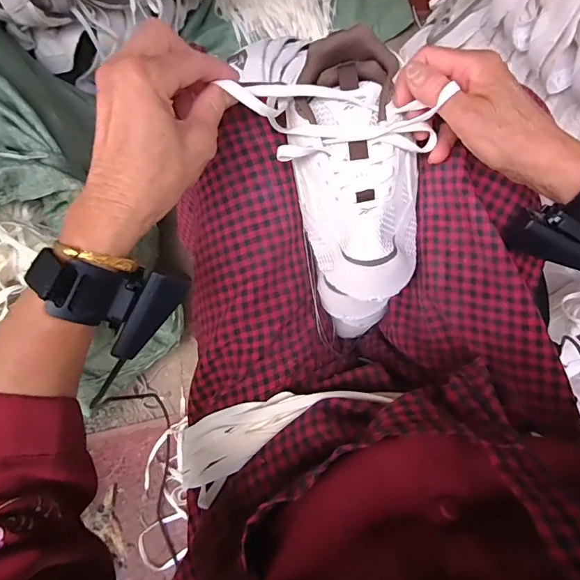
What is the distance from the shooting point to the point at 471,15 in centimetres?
64.2

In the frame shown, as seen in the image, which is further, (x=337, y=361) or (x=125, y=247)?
(x=337, y=361)

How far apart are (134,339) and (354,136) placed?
22.6cm

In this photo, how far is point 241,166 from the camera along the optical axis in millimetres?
365

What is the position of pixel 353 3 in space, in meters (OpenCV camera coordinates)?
(0.128, -0.580, 0.857)

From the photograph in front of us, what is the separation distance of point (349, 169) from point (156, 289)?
0.176 m

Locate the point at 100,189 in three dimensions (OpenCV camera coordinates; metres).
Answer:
(-0.113, -0.061, 0.258)

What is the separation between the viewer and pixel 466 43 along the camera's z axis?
2.145 feet

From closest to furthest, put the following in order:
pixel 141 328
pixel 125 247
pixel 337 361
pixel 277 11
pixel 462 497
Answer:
pixel 462 497 → pixel 125 247 → pixel 141 328 → pixel 337 361 → pixel 277 11

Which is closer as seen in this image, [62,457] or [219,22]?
[62,457]

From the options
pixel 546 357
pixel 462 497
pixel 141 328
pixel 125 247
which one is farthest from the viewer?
pixel 546 357

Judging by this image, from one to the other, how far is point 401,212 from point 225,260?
0.157 meters

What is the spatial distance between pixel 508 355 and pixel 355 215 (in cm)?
16.6

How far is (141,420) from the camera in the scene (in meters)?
0.773

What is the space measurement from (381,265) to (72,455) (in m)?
0.255

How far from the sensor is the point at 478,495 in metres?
0.232

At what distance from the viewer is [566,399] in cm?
32.4

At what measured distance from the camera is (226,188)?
0.370m

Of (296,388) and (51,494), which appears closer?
(51,494)

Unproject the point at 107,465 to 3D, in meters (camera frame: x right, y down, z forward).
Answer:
(-0.311, 0.299, 0.741)

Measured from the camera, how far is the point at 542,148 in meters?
0.280

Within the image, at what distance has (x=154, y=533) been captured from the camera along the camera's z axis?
722mm

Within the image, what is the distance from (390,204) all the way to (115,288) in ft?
0.724
